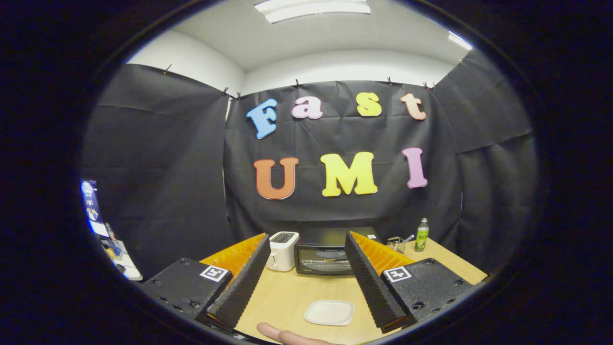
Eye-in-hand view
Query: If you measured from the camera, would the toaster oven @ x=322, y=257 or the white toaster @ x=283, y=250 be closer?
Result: Going with the toaster oven.
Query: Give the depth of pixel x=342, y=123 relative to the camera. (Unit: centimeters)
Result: The camera is 101.3 cm from pixel x=342, y=123.
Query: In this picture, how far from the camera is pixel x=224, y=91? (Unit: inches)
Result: Maybe 40.1 in.
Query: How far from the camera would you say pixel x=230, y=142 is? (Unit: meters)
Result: Its depth is about 1.075 m.
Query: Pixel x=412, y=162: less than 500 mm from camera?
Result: no
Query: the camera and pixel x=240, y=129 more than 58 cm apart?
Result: yes
